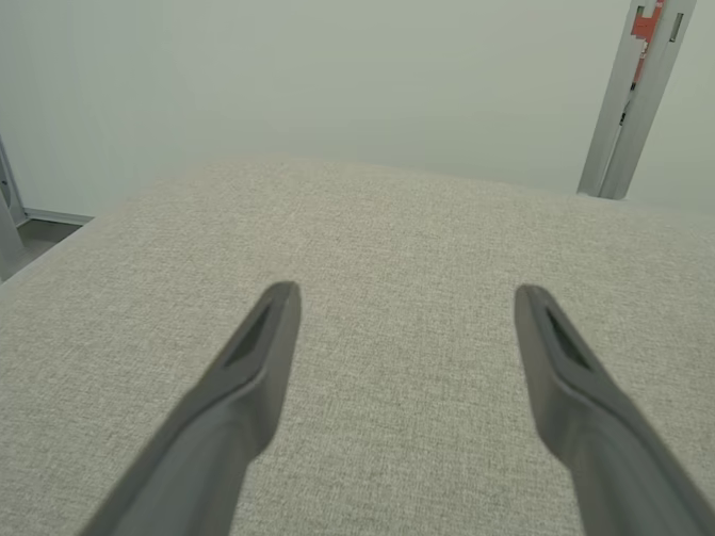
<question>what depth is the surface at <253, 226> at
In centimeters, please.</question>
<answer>38.0</answer>
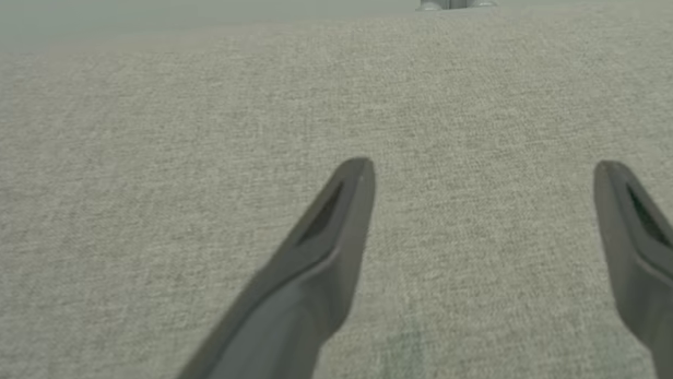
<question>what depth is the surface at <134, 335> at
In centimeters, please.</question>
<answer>15.1</answer>
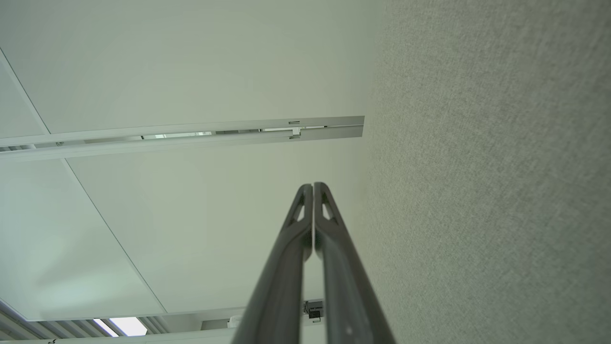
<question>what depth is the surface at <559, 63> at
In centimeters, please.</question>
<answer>10.5</answer>
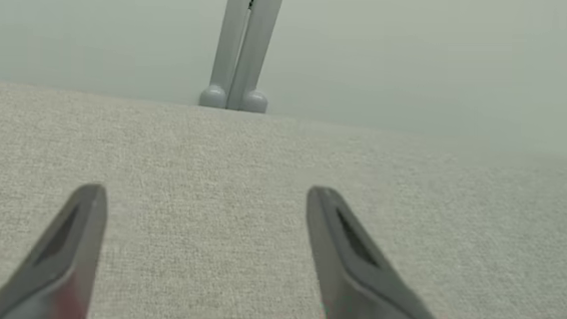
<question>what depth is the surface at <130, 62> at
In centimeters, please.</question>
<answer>68.5</answer>
